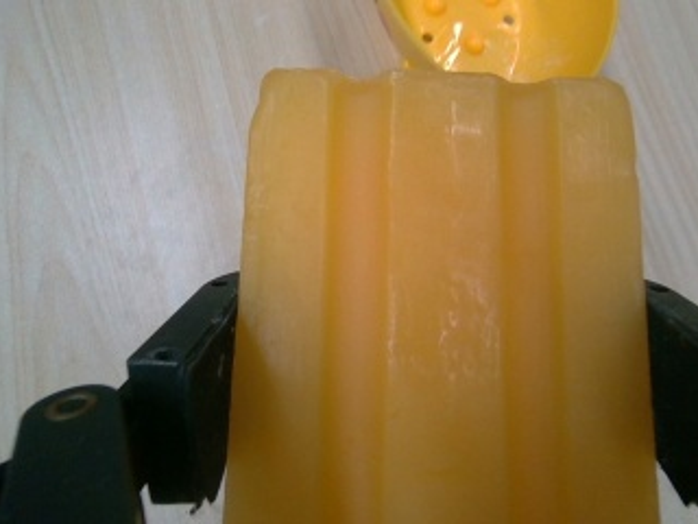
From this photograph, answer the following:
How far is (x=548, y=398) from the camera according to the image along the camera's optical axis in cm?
7.2

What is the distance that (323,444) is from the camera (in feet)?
0.242

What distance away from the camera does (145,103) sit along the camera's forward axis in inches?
7.74

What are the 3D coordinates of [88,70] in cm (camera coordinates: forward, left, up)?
(20.0, 10.6, 7.8)

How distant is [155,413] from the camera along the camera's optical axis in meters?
0.066

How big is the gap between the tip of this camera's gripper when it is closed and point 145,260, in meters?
0.118

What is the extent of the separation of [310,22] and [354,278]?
165 mm

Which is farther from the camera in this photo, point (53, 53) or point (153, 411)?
point (53, 53)

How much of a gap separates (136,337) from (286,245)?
12.5 cm

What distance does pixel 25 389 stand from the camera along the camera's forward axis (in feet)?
0.576

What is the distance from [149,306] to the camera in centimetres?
18.0

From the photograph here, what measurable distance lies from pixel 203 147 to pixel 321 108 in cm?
12.5

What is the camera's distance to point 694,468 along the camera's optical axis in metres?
0.065

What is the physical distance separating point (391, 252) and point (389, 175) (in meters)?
0.013

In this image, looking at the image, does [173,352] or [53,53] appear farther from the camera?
[53,53]

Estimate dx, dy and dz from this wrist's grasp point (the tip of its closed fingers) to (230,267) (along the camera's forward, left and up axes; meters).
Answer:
(0.071, 0.061, 0.004)

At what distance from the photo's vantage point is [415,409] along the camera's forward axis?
0.071 m

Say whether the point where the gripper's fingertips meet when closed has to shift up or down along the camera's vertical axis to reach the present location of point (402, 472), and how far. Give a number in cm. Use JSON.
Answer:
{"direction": "down", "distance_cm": 2.5}

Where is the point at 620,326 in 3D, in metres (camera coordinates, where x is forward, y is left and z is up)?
(0.073, -0.044, -0.010)

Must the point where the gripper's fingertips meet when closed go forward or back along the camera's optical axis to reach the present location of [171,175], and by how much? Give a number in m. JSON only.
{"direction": "forward", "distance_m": 0.079}

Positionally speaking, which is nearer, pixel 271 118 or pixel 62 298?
pixel 271 118

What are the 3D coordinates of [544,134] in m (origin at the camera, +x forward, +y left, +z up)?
(0.078, -0.033, 0.022)

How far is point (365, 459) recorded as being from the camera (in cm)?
7.2

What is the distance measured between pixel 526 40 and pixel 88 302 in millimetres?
202

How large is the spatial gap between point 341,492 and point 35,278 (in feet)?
0.530
